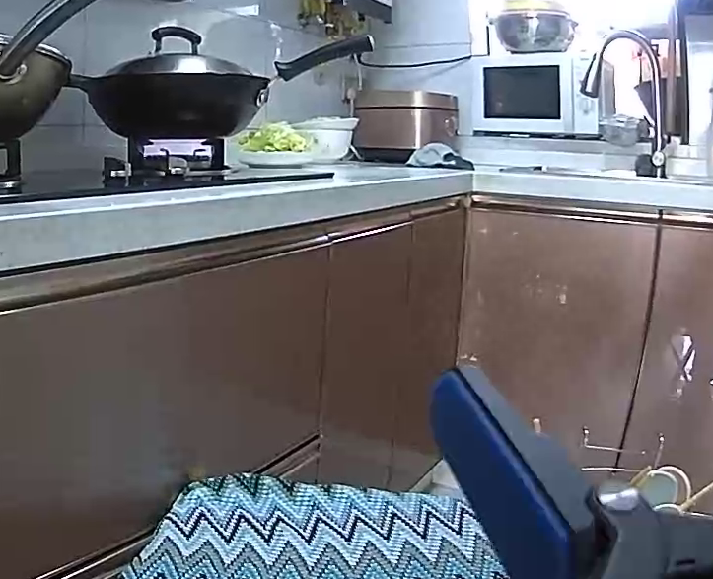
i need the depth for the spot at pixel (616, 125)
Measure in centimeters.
Approximately 161.0 cm
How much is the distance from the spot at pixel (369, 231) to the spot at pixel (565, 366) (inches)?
Approximately 25.8 in
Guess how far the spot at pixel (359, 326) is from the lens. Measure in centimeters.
Approximately 98.9 cm
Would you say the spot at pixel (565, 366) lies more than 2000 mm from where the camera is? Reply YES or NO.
NO
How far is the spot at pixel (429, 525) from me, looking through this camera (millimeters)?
Approximately 648 mm
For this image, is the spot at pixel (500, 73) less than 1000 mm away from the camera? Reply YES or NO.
NO
